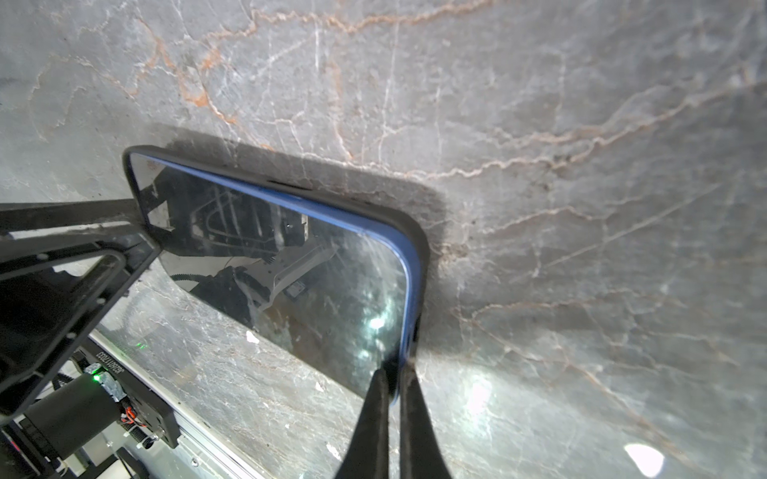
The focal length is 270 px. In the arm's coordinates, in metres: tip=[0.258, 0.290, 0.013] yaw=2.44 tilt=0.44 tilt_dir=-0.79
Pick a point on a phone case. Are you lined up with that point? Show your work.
Phone case: at (420, 248)
Where the gripper would land: (407, 348)
Offset right in the picture ≈ 0.005 m
Offset up in the picture ≈ 0.046 m
Picture right, in the arm's axes = (cos(yaw), sin(yaw)) = (cos(2.44), sin(2.44)) = (-0.764, 0.645)
Picture up, in the arm's axes = (-sin(yaw), cos(yaw)) = (-0.645, -0.764)
Move = offset right · picture right + offset up · picture up = 0.005 · (-0.764, 0.645) + 0.046 · (-0.645, -0.764) = (-0.033, -0.032) m
New position = tip + move = (0.258, 0.290) + (-0.033, -0.032) = (0.225, 0.258) m
Distance to move = √((-0.033)² + (-0.032)²) = 0.046 m
Lined up (within 0.02 m)? 0.046 ≥ 0.02, so no
